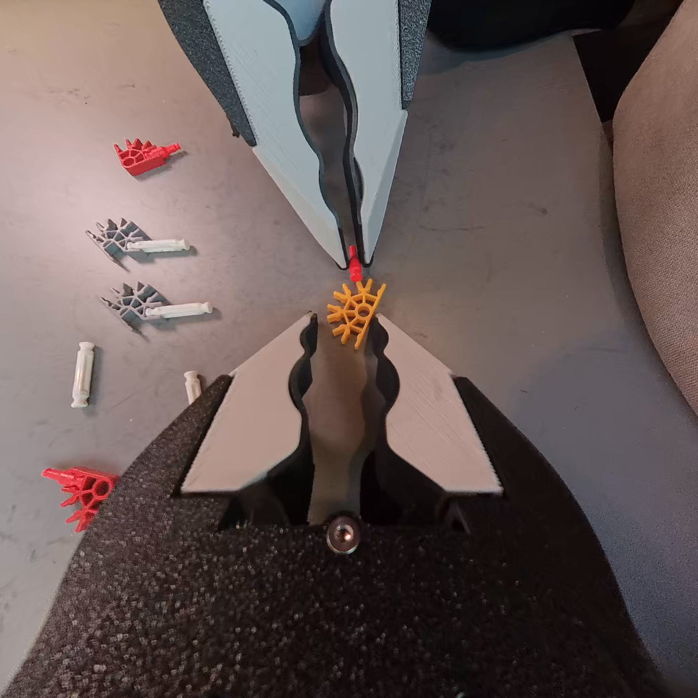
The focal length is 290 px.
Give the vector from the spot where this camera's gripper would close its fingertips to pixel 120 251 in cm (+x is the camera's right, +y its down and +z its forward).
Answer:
(-13.5, -4.3, 2.0)

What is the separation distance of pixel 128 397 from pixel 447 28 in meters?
0.30

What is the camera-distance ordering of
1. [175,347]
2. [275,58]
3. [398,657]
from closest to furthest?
[398,657] → [275,58] → [175,347]

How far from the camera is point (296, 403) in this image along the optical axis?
0.293 ft

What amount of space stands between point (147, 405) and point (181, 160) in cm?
15.6

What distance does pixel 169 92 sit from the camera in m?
0.21

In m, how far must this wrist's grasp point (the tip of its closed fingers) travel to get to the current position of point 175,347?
0.09

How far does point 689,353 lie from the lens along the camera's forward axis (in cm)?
12.6

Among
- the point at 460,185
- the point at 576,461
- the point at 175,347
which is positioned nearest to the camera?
the point at 576,461

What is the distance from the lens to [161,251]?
0.557 feet

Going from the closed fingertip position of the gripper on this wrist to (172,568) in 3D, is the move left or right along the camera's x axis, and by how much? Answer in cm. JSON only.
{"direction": "left", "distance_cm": 2.9}

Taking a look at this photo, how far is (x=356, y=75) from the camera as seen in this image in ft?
0.36

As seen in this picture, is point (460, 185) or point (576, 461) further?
point (460, 185)

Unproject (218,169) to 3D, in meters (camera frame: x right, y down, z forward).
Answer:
(-0.083, -0.115, 0.187)

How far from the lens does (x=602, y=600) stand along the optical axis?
48 millimetres

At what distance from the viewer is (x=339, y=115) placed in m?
0.20

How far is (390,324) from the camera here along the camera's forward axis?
125mm

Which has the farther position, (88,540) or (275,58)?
(275,58)

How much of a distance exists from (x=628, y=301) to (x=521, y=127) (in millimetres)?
126

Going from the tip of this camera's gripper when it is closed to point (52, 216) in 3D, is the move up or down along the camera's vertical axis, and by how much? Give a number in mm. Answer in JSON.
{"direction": "up", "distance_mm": 67}

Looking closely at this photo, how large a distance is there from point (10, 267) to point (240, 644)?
0.799 ft

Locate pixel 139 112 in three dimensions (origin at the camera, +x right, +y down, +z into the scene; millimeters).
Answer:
(-144, -163, 201)

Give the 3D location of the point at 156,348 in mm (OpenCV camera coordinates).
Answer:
(-103, 0, 156)

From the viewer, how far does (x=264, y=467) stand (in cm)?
6.7

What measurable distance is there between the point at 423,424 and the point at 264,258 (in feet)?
0.44

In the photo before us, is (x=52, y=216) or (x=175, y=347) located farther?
(x=52, y=216)

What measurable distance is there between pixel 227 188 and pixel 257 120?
0.08m
